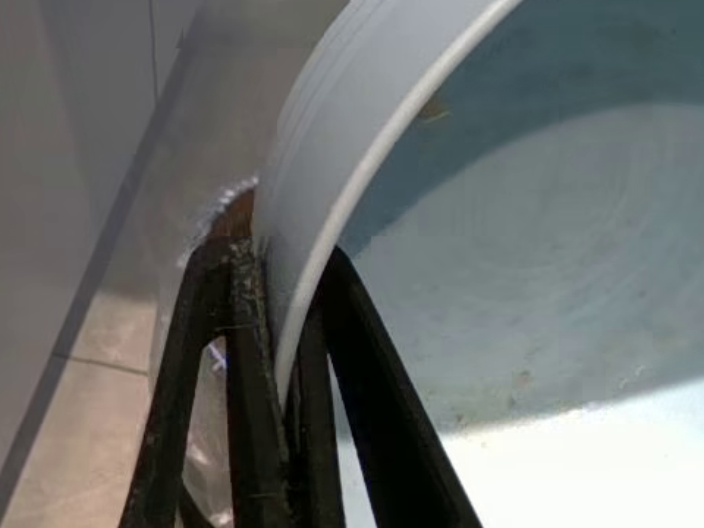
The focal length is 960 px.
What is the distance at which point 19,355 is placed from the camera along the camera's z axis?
662 millimetres

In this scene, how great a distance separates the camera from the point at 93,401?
825mm

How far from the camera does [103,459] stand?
79.1cm

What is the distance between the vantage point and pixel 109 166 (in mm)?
807

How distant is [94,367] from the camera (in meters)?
0.84

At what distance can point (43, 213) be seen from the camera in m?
0.66

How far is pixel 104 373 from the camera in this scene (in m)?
0.84

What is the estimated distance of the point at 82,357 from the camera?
0.85m

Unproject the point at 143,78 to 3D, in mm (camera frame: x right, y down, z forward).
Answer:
(-191, -168, 858)

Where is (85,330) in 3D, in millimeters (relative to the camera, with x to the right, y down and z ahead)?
(-250, 63, 867)

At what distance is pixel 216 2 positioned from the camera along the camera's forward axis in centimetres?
115.4

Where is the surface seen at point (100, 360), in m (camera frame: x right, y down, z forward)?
(-0.231, 0.088, 0.850)
